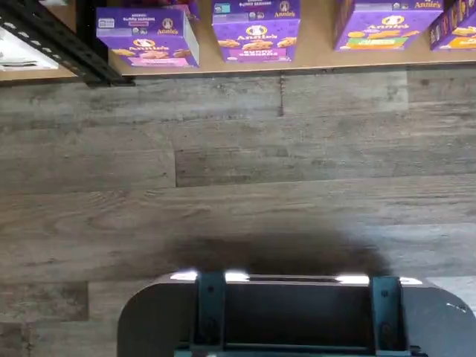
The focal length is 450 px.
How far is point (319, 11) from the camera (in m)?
0.90
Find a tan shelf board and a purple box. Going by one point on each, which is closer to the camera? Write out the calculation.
Tan shelf board: pixel (314, 52), depth ≈ 89.8 cm
Purple box: pixel (367, 24), depth ≈ 74.7 cm
Comparison: 74.7 < 89.8
Answer: purple box
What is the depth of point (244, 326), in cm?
62.5
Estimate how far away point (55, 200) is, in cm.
98.6
